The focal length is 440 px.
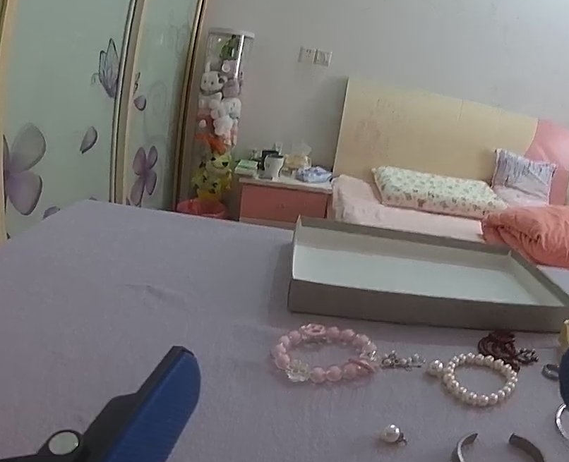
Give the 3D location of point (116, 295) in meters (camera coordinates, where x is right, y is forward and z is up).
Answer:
(-0.165, 0.395, -0.061)

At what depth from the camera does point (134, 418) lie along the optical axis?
82 millimetres

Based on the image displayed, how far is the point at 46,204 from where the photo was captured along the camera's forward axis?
3.710 ft

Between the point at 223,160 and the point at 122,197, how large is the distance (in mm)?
739

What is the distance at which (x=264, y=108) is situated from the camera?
236.2 centimetres

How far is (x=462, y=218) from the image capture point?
192.5cm

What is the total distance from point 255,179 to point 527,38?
182.3 cm

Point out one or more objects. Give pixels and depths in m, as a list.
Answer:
- lone pearl stud (392, 434): 0.254 m

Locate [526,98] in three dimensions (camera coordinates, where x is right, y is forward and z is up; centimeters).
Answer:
(144.0, 225.3, 82.7)

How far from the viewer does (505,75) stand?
2.221 m

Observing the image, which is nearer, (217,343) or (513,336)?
(217,343)

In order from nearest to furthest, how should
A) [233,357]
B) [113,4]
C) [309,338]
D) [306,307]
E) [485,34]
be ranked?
[233,357] → [309,338] → [306,307] → [113,4] → [485,34]

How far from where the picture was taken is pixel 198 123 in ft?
7.249

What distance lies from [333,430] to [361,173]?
2186 mm

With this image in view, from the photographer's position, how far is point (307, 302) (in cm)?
40.6

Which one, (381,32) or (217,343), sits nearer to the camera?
(217,343)

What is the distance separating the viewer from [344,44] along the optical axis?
7.333 ft

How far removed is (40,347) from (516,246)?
1587 mm
